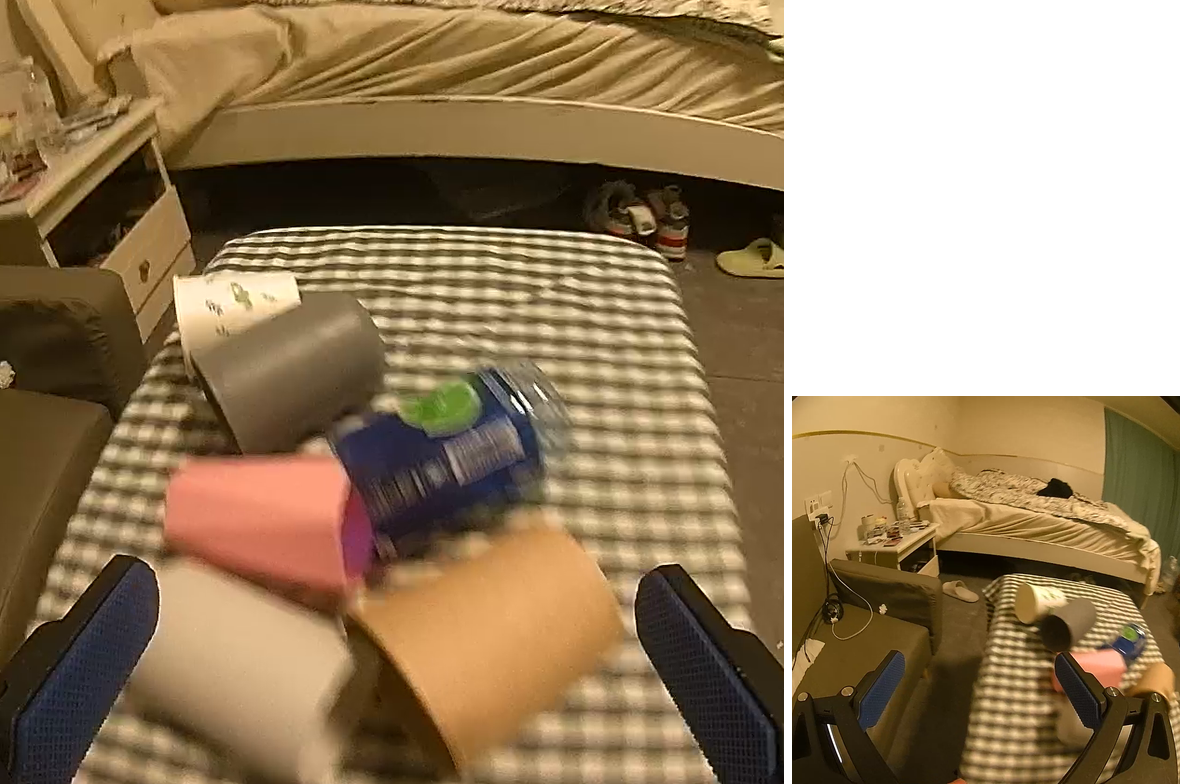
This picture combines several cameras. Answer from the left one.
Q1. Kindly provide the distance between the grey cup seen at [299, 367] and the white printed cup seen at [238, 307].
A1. Straight line: 7.1 cm.

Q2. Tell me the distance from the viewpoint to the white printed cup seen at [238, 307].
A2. I'd say 34.9 cm.

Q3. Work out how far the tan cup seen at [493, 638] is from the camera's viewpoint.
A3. The tan cup seen at [493, 638] sits about 18.1 cm away.

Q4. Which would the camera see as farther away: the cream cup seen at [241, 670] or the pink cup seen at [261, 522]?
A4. That's the pink cup.

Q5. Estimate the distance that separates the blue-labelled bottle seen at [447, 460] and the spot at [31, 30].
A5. Estimated: 138.4 cm.

